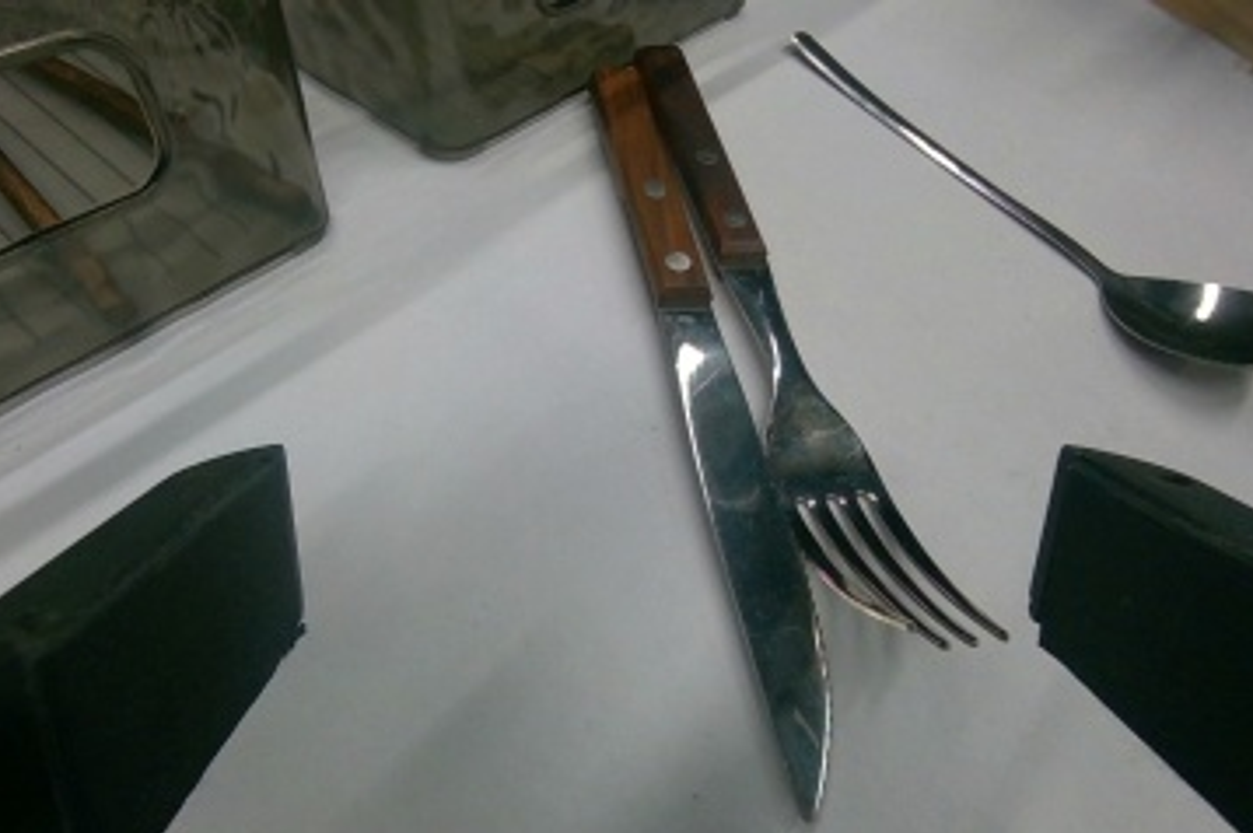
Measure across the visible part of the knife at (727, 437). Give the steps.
True size ≈ 1.3 cm
Edges: (694, 447), (754, 429)
Size in pixels = √((754 − 694)² + (447 − 429)²) = 63 px
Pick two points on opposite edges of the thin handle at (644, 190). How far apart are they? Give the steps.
True size ≈ 1.5 cm
Edges: (624, 197), (678, 180)
Size in pixels = √((678 − 624)² + (197 − 180)²) = 57 px
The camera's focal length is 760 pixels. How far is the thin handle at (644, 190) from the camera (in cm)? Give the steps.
Depth = focal length × true size ÷ size in pixels = 760 × 1.5 ÷ 57 = 20.0 cm
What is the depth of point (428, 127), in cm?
20.7
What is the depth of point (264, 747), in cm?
12.0
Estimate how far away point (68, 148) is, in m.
0.201
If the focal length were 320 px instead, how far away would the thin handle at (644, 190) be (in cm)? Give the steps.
Depth = focal length × true size ÷ size in pixels = 320 × 1.5 ÷ 57 = 8.4 cm
